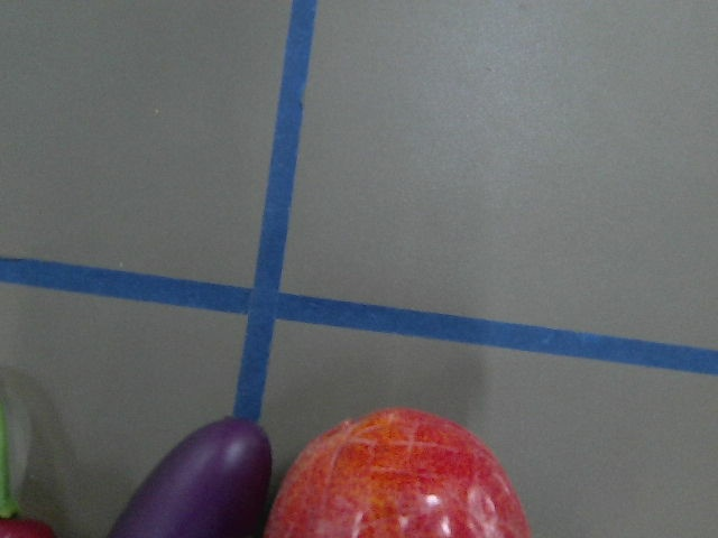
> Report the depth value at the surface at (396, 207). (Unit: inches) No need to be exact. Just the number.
8
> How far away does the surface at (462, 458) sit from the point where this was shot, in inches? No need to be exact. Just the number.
5
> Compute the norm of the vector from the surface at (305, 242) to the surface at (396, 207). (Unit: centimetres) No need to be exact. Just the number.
4
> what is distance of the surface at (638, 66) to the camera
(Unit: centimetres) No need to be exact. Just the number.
22
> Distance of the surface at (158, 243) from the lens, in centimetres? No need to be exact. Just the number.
19
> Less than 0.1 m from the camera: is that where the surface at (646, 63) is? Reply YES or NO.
NO
